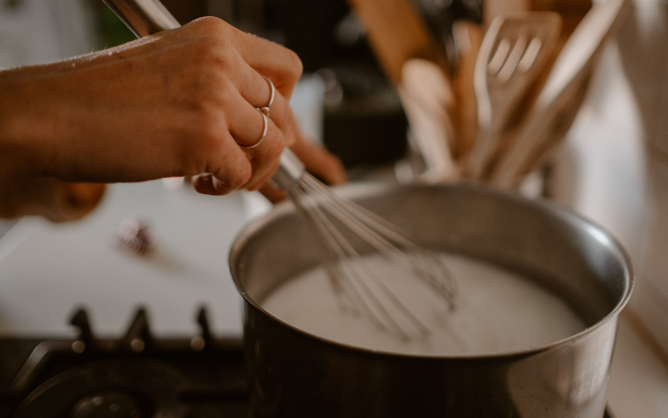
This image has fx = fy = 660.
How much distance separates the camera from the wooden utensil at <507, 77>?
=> 437 millimetres.
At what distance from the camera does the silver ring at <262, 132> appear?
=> 295 millimetres.
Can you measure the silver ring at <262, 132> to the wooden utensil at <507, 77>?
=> 211 millimetres.
